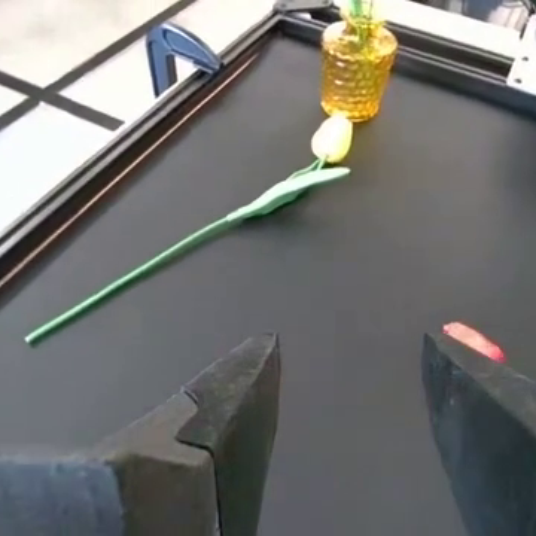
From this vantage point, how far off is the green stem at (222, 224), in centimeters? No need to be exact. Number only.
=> 39
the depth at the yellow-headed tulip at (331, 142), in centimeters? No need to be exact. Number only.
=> 44
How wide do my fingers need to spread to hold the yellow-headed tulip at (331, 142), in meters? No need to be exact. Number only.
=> 0.03
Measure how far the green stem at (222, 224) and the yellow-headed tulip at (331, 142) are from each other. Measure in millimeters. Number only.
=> 127
